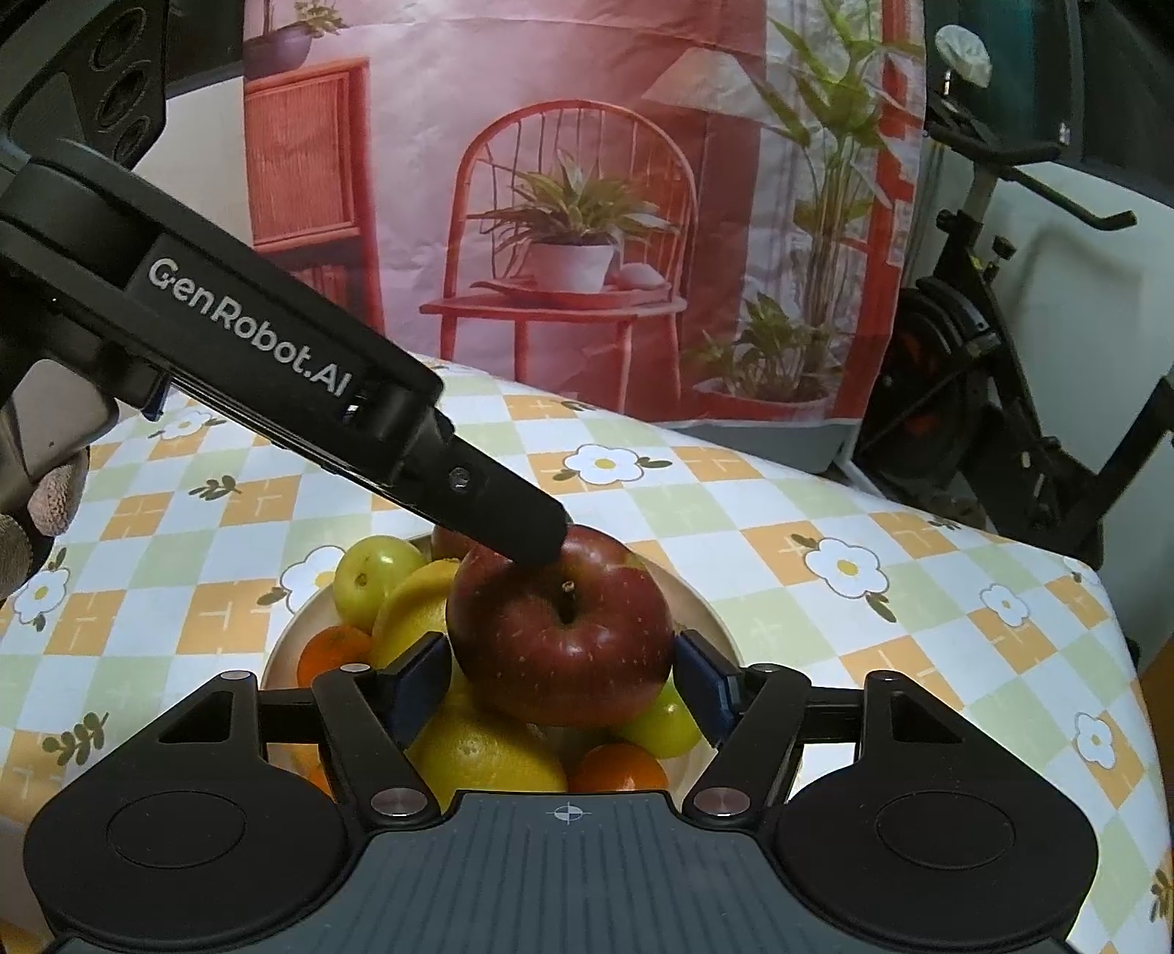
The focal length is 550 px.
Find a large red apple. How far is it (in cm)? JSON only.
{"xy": [569, 641], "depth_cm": 12.3}
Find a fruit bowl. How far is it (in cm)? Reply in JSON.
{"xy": [690, 610], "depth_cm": 23.9}
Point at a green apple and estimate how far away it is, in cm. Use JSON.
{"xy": [376, 564], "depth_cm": 22.2}
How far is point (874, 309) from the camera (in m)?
0.962
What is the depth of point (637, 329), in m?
0.934
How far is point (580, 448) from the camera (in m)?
0.403
